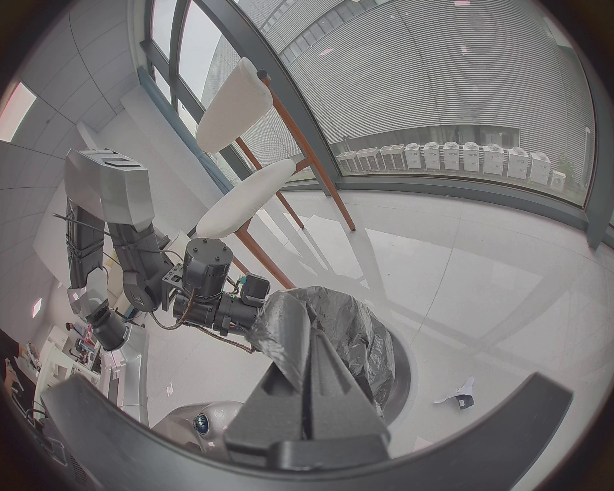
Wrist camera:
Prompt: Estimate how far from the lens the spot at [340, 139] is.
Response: About 89 cm

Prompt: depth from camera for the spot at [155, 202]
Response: About 204 cm

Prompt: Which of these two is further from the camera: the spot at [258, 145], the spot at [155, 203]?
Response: The spot at [155, 203]

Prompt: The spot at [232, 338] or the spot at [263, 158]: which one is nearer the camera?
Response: The spot at [232, 338]

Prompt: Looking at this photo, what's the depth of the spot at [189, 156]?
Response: About 215 cm

